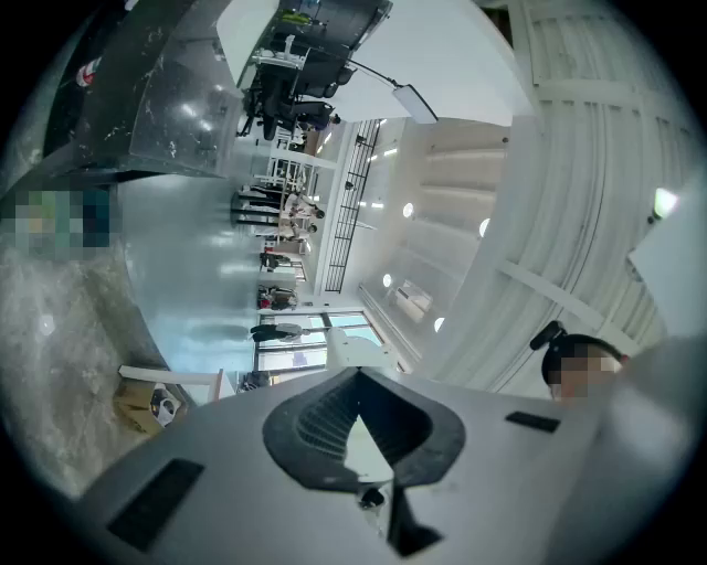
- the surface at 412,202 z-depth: 6.71 m.
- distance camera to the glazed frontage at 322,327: 6.41 m.
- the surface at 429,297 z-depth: 5.55 m.
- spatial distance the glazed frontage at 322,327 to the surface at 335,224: 4.11 m.
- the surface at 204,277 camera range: 1.44 m.
